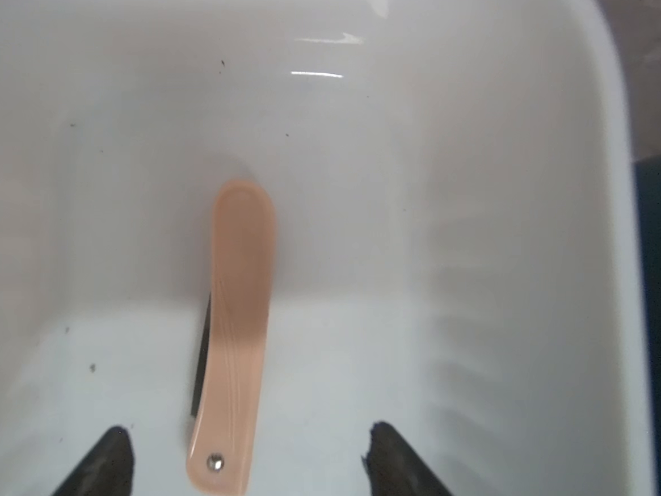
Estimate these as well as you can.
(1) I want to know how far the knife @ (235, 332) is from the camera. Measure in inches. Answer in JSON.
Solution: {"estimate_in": 4.8}
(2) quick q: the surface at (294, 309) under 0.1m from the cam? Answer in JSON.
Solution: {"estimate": false}
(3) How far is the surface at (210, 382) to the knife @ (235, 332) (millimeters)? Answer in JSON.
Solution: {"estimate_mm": 17}
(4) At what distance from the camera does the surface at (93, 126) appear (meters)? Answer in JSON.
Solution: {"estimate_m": 0.115}
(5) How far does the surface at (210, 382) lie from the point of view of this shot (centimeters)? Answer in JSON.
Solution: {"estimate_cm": 12.0}
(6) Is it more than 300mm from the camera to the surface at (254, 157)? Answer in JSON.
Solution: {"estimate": false}
